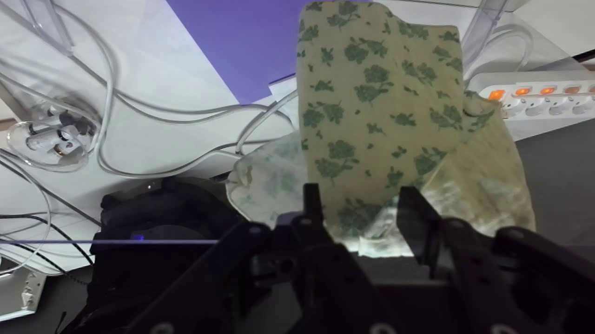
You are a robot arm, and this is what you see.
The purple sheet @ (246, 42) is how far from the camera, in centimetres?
Estimated at 53.0 centimetres.

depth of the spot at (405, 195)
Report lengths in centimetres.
The depth is 16.1 centimetres.

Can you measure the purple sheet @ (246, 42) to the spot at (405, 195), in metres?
My estimate is 0.445 metres.

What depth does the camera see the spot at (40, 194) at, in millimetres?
It's 768 millimetres away.

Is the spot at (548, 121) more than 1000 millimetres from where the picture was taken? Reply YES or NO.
NO

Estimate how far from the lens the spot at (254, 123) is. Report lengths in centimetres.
64.9 centimetres.

